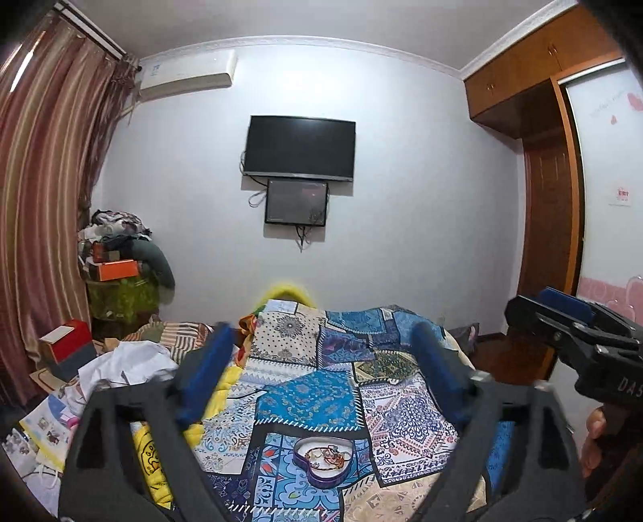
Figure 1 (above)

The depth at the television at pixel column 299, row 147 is 5 feet.
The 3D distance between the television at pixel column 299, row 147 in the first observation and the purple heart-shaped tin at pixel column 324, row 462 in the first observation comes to 5 feet.
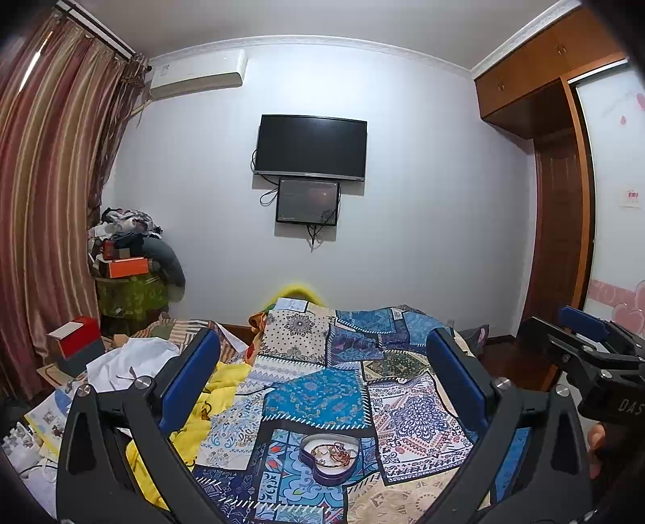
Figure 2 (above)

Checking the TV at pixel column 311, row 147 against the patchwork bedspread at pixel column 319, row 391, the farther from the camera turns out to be the TV.
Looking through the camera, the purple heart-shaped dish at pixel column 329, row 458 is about 1 foot away.
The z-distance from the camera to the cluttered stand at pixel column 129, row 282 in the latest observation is 4 feet.
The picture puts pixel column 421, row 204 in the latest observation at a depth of 5 feet.
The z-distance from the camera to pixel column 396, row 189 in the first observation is 5 feet.
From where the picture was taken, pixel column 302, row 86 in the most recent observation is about 5 feet away.
